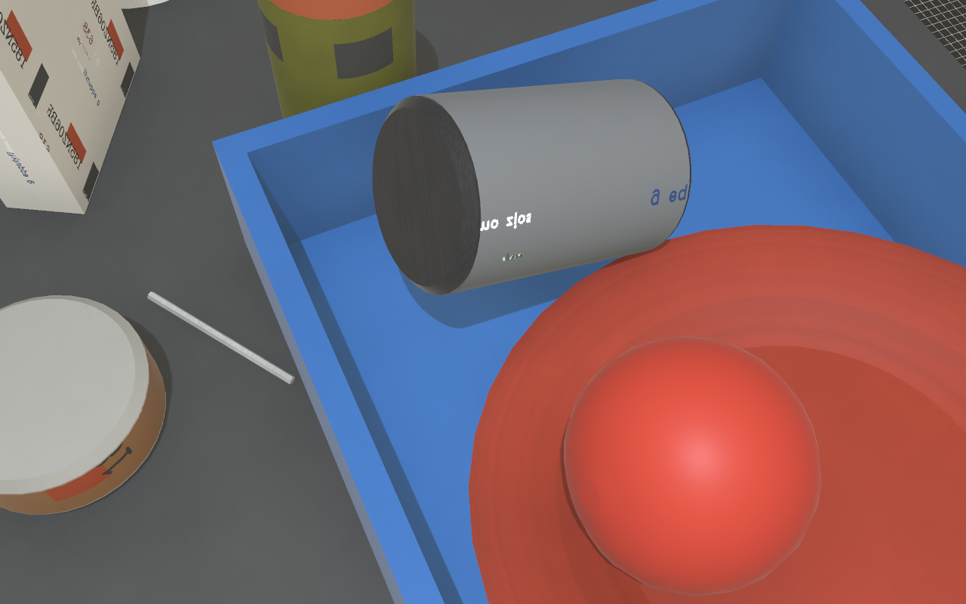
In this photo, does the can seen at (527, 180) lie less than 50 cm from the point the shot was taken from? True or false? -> True.
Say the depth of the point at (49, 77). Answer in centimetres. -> Approximately 38.5 cm.
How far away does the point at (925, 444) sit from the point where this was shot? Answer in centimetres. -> Approximately 34.1 cm.
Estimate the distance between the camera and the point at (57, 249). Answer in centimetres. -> Approximately 42.1 cm.
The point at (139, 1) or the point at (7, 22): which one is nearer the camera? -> The point at (7, 22).
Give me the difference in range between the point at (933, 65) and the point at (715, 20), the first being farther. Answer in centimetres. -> Approximately 7.9 cm.
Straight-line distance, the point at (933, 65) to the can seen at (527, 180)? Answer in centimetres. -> Approximately 32.1 cm.
